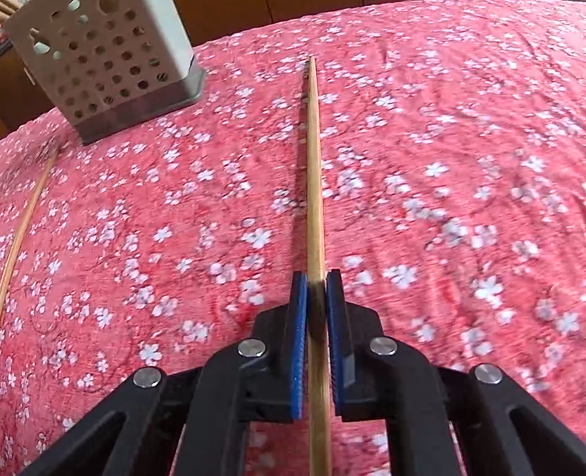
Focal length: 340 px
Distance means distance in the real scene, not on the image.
**Straight-line distance, the spot at pixel (491, 404) to the spot at pixel (43, 127)? Roughly is fine. Don't use digits.**
forty-eight centimetres

**Estimate the distance from the camera to the spot at pixel (134, 72). Roughly is fine. Don't use digits.**
twenty-two centimetres

**The spot at pixel (40, 138) vs the spot at pixel (50, 337): how much deeper into the scene is the first? Roughly is fine. Don't use digits.**
sixteen centimetres

**I need to know which is nearer the camera, the spot at pixel (43, 127) or the spot at pixel (538, 415).**
the spot at pixel (538, 415)

**Is the spot at pixel (491, 404) out past 3 centimetres from the camera? Yes or no?**
yes

**Say the depth of the spot at pixel (277, 187). Roughly is fine. Don't use digits.**
seventeen centimetres

**Please estimate how far the spot at pixel (40, 138) lies from the spot at pixel (538, 415). Roughly is fine. Don't use digits.**
forty-six centimetres

